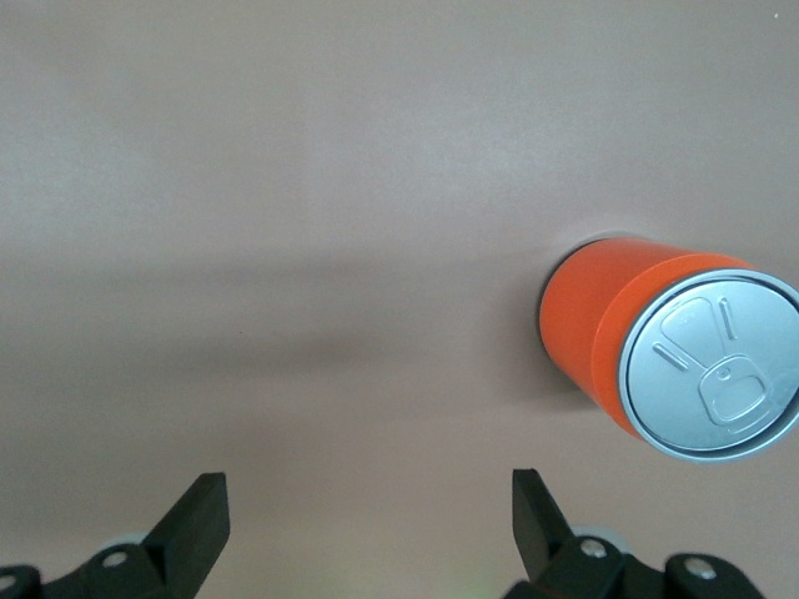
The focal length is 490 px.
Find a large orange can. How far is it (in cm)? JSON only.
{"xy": [678, 337], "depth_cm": 38.1}
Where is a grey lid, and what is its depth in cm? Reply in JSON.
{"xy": [708, 367], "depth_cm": 38.5}
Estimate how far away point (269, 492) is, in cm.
63.3
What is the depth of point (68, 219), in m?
0.558
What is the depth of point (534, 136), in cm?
54.1
